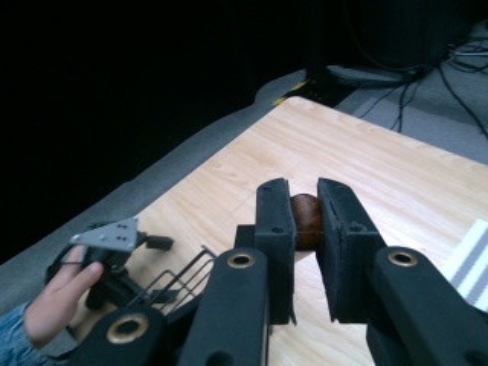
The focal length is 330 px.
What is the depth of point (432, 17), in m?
1.481
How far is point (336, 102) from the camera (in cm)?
175.2
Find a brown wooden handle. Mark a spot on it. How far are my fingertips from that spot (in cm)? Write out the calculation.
Where the fingertips would meet: pixel (300, 202), depth ≈ 11.2 cm
Brown wooden handle: pixel (307, 221), depth ≈ 9.7 cm
Ahead = object depth − fingertip depth = 9.7 − 11.2 = -1.5 cm
Right of the fingertips ≈ 0.1 cm
Down from the fingertips ≈ 0.5 cm
Distance = √(ahead² + right² + down²) = √((-1.5)² + 0.1² + 0.5²) = 1.6 cm
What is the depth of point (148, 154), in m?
1.517
